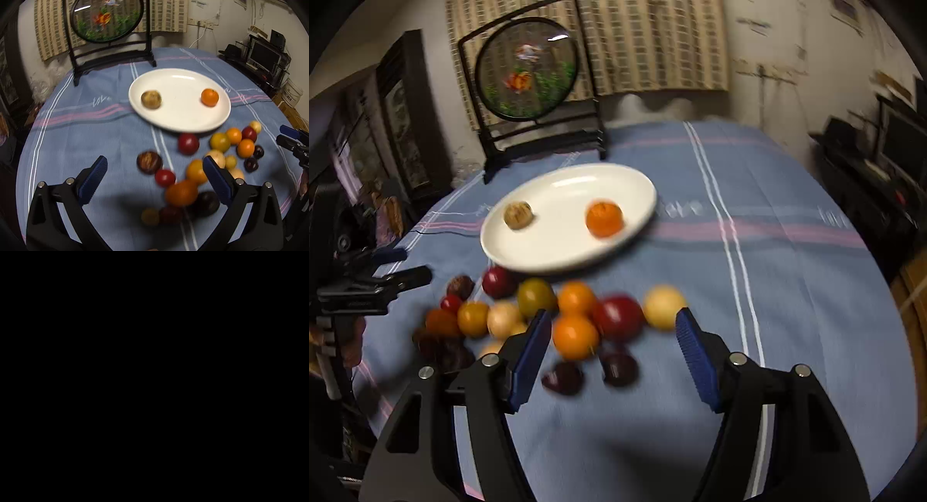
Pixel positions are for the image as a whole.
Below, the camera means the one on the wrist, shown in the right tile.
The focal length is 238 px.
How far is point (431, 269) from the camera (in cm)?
32.5
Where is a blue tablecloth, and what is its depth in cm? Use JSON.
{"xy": [792, 301], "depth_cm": 18.1}
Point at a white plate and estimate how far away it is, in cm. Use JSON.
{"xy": [641, 185], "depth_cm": 34.0}
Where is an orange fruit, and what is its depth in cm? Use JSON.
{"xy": [603, 218], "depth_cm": 27.4}
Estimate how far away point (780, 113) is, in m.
0.831
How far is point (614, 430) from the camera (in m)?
0.139
